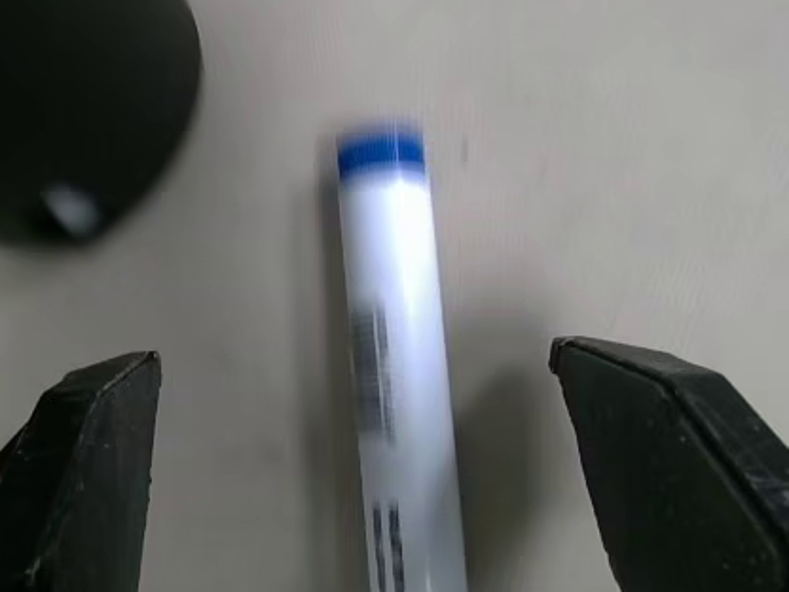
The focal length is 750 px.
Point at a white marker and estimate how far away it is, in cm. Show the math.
Position in the image: (399, 350)
Edges: (359, 435), (452, 428)
Span in the image = √((452 - 359)² + (435 - 428)²) = 93 px
Real span ≈ 1.3 cm
Distance from the camera = focal length × real span / span in the image = 750 × 1.3 / 93 = 10.5 cm
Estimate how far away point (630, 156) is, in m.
0.12
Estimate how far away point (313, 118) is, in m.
0.13
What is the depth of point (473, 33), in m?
0.13
